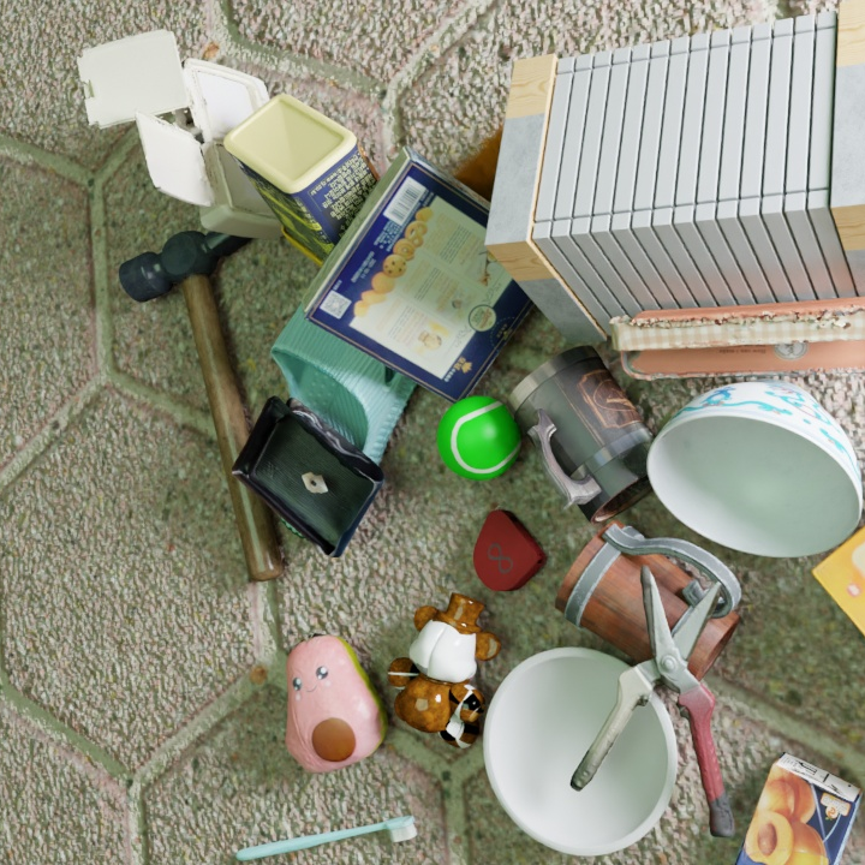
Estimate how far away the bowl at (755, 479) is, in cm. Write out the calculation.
Opposite edges: (647, 468), (861, 470)
Physical size ≈ 14.5 cm
Size in pixels = √((861 − 647)² + (470 − 468)²) = 214 px
Focal length ≈ 1100 px
Distance = focal length × physical size / size in pixels = 1100 × 14.5 / 214 = 74.5 cm
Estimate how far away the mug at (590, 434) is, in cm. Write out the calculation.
Opposite edges: (540, 365), (636, 503)
Physical size ≈ 12.1 cm
Size in pixels = √((636 − 540)² + (503 − 365)²) = 168 px
Distance = focal length × physical size / size in pixels = 1100 × 12.1 / 168 = 79.2 cm
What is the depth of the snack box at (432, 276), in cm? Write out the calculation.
Opposite edges: (484, 200), (378, 361)
Physical size ≈ 14.6 cm
Size in pixels = √((484 − 378)² + (361 − 200)²) = 193 px
Distance = focal length × physical size / size in pixels = 1100 × 14.6 / 193 = 83.2 cm
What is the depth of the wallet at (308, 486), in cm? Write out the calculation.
Opposite edges: (252, 428), (364, 517)
Physical size ≈ 11.4 cm
Size in pixels = √((364 − 252)² + (517 − 428)²) = 143 px
Distance = focal length × physical size / size in pixels = 1100 × 11.4 / 143 = 87.7 cm
